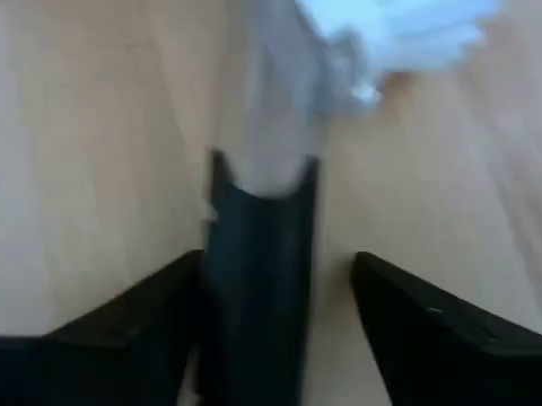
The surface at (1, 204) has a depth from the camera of 0.099 m.
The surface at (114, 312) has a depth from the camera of 0.066 m.
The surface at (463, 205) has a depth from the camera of 0.113 m.
